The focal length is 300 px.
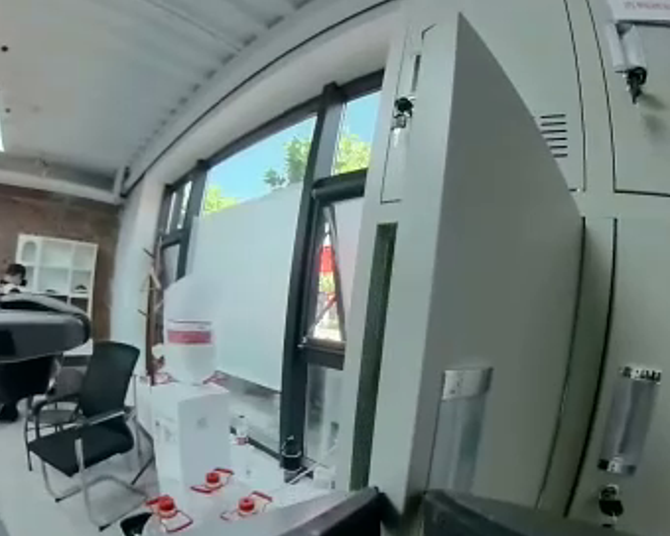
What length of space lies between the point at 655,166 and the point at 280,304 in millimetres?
1768

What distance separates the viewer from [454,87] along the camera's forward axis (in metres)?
0.111

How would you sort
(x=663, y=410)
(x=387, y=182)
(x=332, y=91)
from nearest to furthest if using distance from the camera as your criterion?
(x=663, y=410) < (x=387, y=182) < (x=332, y=91)

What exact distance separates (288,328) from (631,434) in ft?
5.176

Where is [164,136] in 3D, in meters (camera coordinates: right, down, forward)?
(-1.699, -1.337, 2.886)

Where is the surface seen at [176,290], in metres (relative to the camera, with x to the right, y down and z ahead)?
(-0.755, 0.082, 1.395)

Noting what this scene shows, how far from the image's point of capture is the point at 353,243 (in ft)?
5.170

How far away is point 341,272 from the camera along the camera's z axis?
5.273ft

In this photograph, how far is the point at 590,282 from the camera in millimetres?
233

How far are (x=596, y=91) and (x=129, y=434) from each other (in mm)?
2389

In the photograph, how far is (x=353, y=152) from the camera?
171.1 centimetres

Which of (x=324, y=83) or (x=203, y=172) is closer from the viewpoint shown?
(x=324, y=83)

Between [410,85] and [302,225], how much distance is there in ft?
4.181

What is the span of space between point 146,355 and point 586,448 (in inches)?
152.81

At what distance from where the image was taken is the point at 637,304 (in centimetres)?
19.6

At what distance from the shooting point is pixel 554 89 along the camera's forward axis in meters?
0.298

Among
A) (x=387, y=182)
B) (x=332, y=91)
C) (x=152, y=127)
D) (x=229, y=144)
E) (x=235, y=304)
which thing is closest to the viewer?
(x=387, y=182)

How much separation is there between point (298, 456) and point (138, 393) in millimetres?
1939

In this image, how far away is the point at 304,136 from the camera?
2044mm

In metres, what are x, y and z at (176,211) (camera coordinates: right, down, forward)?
(-1.872, -0.707, 3.533)

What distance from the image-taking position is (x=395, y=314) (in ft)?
0.337

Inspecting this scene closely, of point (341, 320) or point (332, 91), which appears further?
point (332, 91)
